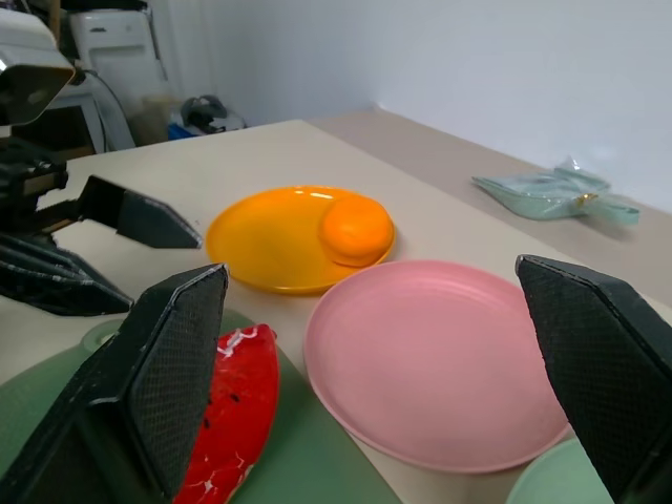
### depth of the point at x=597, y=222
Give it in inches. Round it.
19 inches

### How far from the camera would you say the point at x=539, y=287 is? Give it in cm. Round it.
9 centimetres

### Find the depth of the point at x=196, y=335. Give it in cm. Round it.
8 centimetres

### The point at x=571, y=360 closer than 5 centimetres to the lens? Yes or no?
No

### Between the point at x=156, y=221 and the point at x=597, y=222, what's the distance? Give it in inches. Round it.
19 inches

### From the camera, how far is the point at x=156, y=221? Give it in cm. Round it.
22 centimetres

